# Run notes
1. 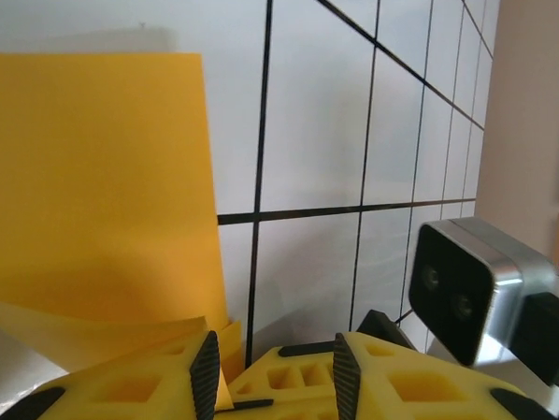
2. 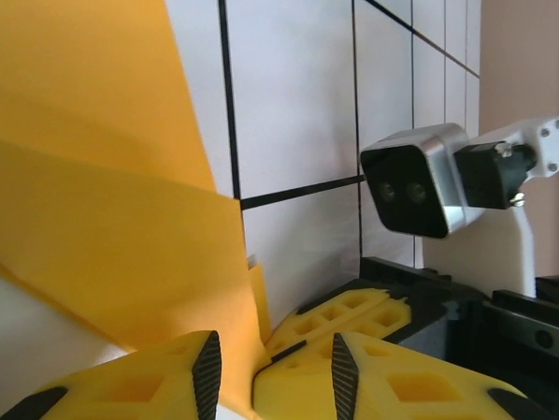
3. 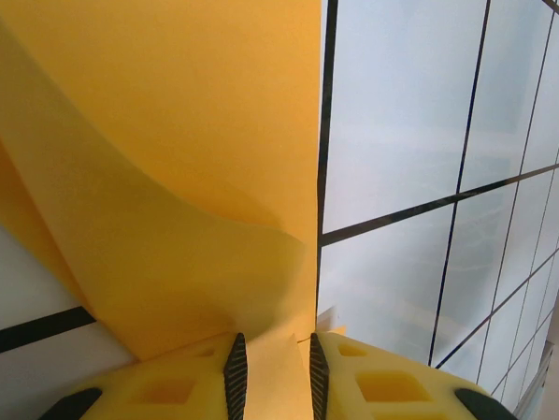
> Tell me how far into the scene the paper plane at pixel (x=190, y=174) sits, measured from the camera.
2.9 inches
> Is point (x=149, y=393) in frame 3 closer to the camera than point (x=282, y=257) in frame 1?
Yes
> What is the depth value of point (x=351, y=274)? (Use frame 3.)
4.9 inches
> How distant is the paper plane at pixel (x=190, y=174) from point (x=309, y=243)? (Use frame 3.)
1.7 inches
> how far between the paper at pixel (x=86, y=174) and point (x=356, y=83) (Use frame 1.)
6.3 inches
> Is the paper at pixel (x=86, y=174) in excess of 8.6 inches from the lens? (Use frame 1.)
No
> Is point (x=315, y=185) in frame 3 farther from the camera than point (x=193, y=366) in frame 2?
Yes
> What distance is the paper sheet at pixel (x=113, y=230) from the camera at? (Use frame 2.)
3.6 inches
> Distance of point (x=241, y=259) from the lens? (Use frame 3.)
3.4 inches
